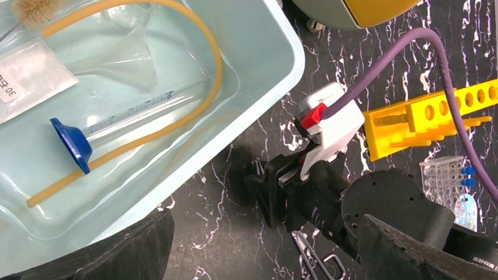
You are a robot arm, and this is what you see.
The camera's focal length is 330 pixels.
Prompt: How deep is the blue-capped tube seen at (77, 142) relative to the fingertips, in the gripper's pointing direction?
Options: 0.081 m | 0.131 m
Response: 0.131 m

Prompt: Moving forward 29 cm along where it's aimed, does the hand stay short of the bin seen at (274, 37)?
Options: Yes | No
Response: No

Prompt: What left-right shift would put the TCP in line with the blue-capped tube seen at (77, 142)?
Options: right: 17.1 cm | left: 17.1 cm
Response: left: 17.1 cm

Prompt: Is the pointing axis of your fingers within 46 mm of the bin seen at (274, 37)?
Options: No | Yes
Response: Yes

